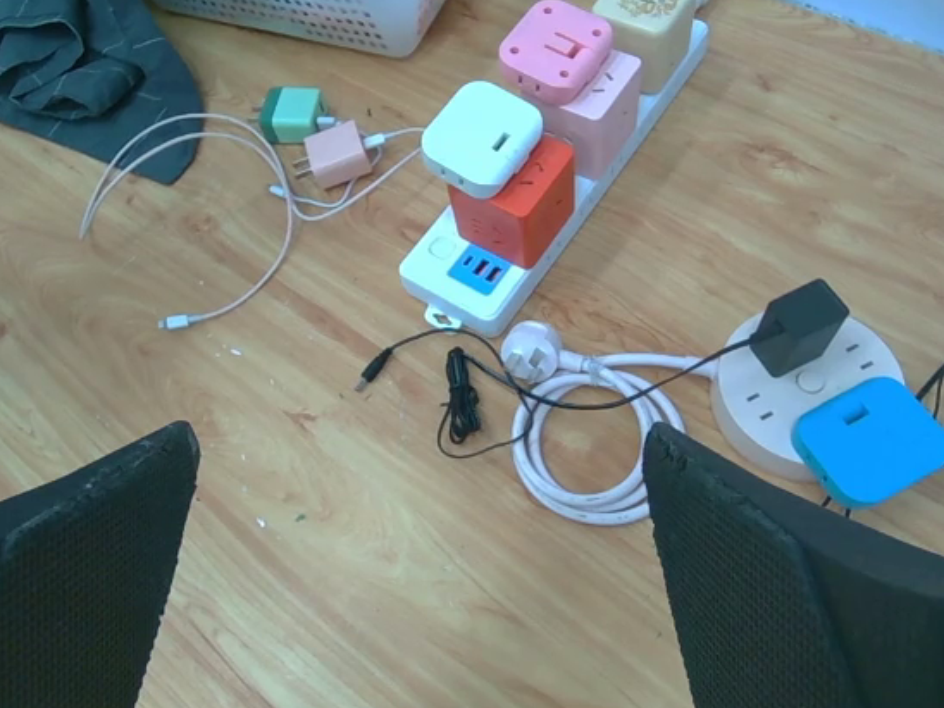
- With scissors working down from the picture's top, which of the blue plug at 869,440 or the black adapter at 800,328 do they reach first?
- The black adapter
- Seen from the reverse side of a transparent slide of this photo, which side of the blue plug at 869,440 is the red cube at 514,216 on: right or left?
- Right
- Suppose the tan plug at 650,6 stays put and the black adapter at 800,328 gets nudged away from it. Seen from the camera, does the black adapter at 800,328 slide left or right?
- Right
- Does a band rising from the image's bottom edge touch the red cube at 514,216 before it touches the blue plug at 869,440?
- No
- Measured horizontally, which side edge of the photo is a longer distance from the round white socket at 777,395: right or left?
- Left
- Would pulling the blue plug at 869,440 to the right bring it closer to the centre of the photo?
- No
